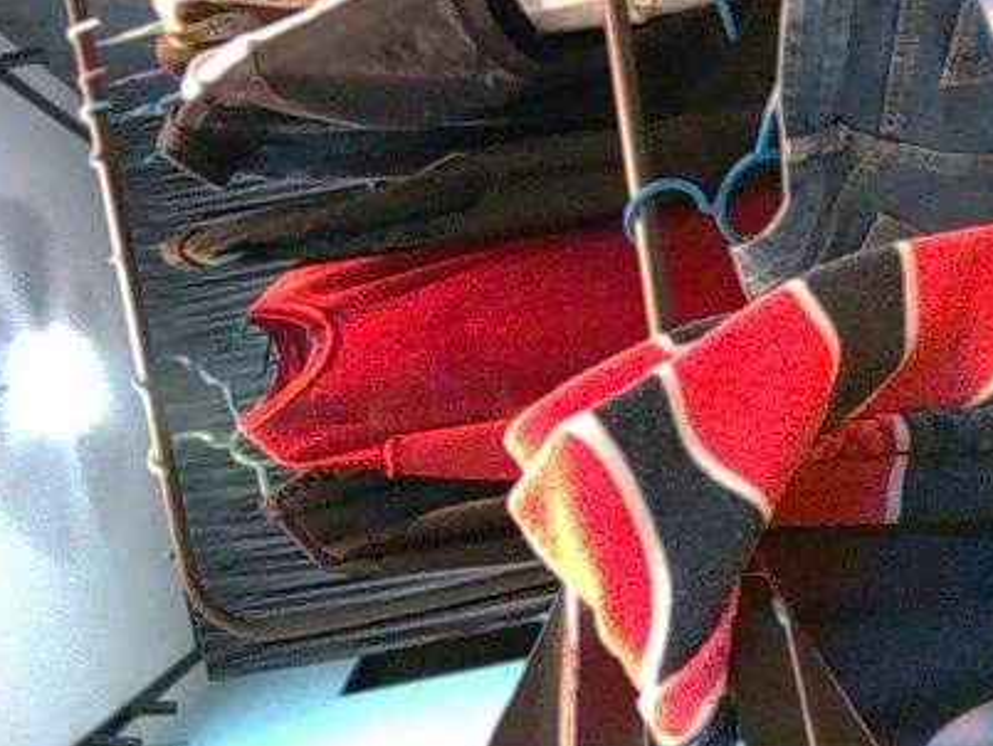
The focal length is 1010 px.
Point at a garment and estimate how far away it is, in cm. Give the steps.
Position in the image: (411, 354)
Endpoints: (426, 253), (459, 478)
Span in the image = √((459 - 426)² + (478 - 253)²) = 227 px
Actual span ≈ 18.6 cm
Distance = focal length × actual span / span in the image = 1010 × 18.6 / 227 = 82.8 cm
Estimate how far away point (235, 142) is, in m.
0.790
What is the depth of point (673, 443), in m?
0.079
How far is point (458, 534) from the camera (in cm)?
78.2
